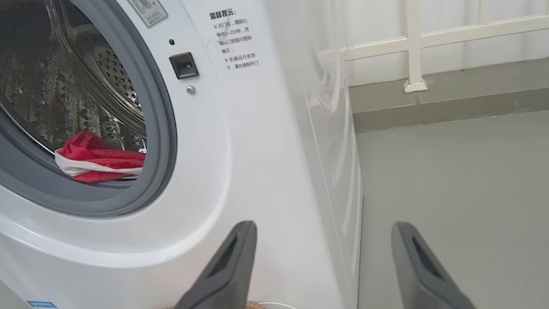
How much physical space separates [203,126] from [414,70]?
3.376 ft

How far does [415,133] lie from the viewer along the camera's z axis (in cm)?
109.0

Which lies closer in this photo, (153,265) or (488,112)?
(153,265)

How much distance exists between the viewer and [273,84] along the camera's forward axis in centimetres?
31.5

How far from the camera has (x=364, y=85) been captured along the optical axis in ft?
4.426

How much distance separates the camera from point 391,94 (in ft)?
4.015

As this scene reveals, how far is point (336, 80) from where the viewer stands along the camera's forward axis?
0.609m

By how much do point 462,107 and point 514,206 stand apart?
46.7cm

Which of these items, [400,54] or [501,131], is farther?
[400,54]

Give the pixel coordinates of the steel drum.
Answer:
(35, 65)

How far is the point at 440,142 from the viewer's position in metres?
1.002

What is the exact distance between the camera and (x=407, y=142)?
3.468 feet

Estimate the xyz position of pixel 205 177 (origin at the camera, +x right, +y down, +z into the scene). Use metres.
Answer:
(-0.081, 0.028, 0.412)

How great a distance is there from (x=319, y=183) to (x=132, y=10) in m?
0.243

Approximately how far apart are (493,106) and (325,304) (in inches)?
36.32

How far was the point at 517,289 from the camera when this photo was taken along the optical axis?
0.519 meters

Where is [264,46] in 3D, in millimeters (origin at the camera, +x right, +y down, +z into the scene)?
(-8, -88, 302)

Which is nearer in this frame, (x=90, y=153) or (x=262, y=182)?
(x=262, y=182)

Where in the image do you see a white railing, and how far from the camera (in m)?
(495, 27), 1.094 m
